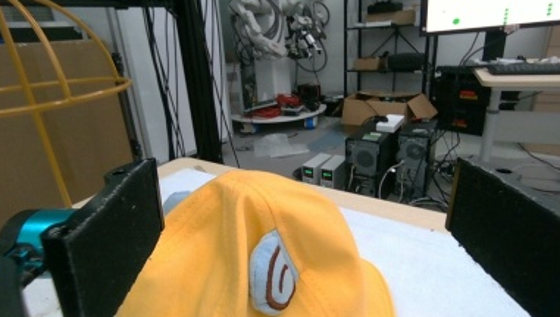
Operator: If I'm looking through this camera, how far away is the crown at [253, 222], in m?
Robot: That's 0.180 m.
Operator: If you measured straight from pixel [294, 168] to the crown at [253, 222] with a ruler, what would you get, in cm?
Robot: Estimated: 197.8 cm.
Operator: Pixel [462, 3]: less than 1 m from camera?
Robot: No.
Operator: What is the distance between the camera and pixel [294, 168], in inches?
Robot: Looks like 84.8 in.
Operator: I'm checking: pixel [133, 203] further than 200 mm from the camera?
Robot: No.
